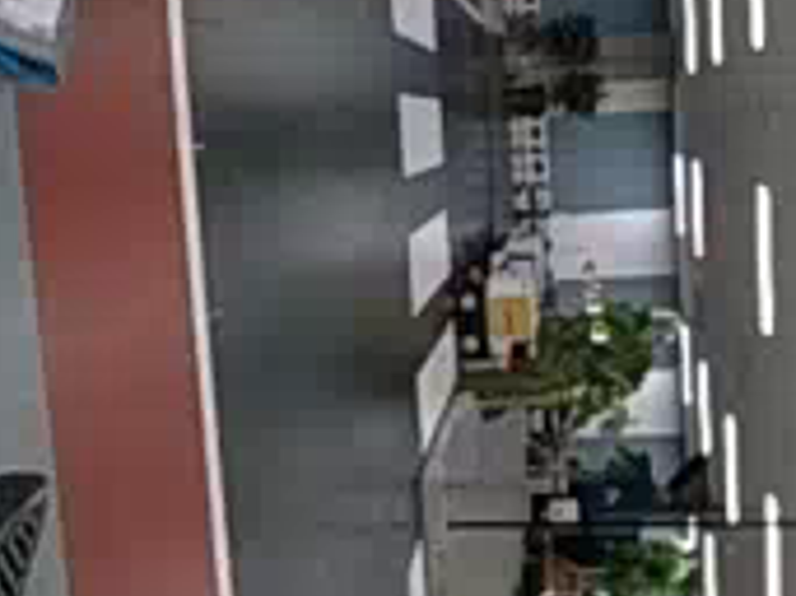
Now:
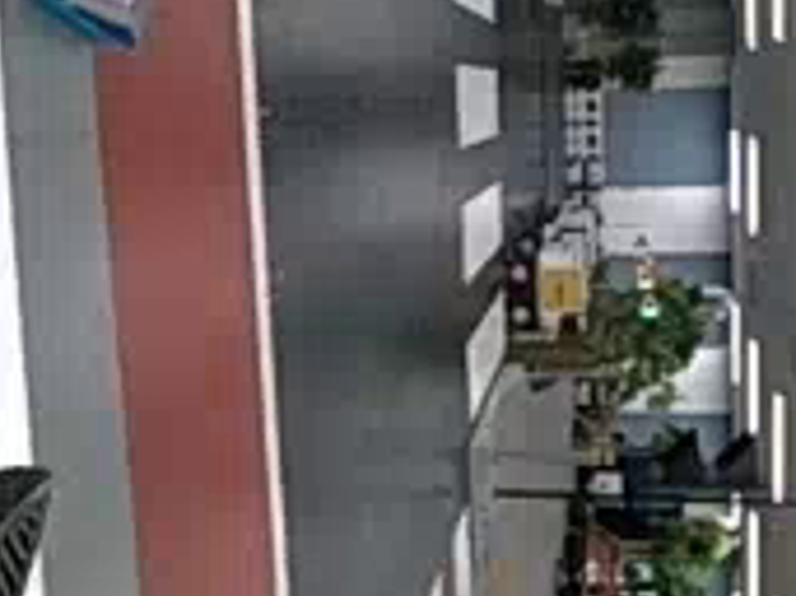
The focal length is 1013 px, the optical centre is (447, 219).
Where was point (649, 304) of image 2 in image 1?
[598, 329]
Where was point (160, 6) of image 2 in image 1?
[85, 42]
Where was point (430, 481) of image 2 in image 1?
[382, 516]
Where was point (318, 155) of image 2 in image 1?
[257, 191]
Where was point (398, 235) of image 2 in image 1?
[342, 267]
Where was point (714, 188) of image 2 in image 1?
[660, 212]
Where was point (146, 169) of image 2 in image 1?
[75, 208]
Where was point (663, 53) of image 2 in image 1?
[605, 79]
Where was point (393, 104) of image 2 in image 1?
[332, 136]
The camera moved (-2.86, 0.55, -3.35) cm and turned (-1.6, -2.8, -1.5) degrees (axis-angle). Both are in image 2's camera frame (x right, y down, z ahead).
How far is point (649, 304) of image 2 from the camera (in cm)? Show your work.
Match in image 1: (598, 329)
Lens distortion: small
Corrected for the turn = (598, 329) rotated by (1.6, 2.8, 1.5) degrees = (646, 306)
Shift in x = 646 - 649 = -3 px, too small to triangulate
Depth by eye ≈ 945.4 cm
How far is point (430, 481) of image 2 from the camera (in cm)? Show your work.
Match in image 1: (382, 516)
Lens distortion: small
Corrected for the turn = (382, 516) rotated by (1.6, 2.8, 1.5) degrees = (425, 484)
Shift in x = 425 - 430 = -5 px, too small to triangulate
Depth by eye ≈ 557.0 cm
